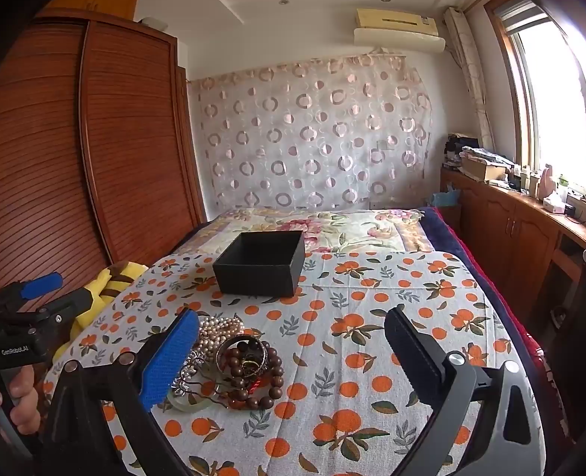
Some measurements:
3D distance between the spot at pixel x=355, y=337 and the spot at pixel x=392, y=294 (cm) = 10.1
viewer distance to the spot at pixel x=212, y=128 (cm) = 208.1
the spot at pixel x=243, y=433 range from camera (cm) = 15.2
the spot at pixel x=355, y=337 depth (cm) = 25.3
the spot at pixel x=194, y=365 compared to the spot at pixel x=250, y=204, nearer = spot at pixel x=194, y=365
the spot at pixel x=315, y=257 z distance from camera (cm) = 44.3
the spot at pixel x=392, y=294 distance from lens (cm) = 31.4
